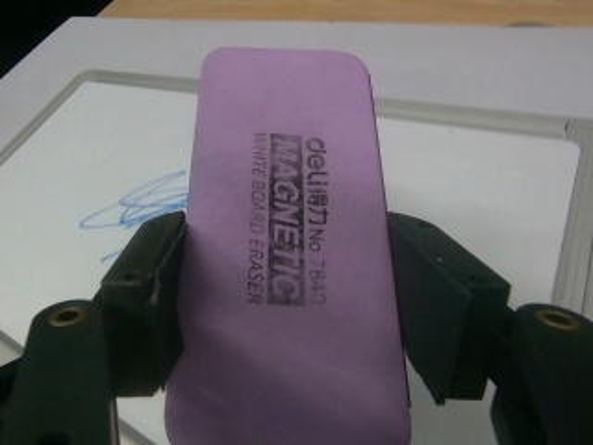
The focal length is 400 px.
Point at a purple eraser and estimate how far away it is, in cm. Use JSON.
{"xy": [290, 375], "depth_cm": 7.9}
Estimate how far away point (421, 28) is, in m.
0.324
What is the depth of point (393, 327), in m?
0.082
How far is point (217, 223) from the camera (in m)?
0.091
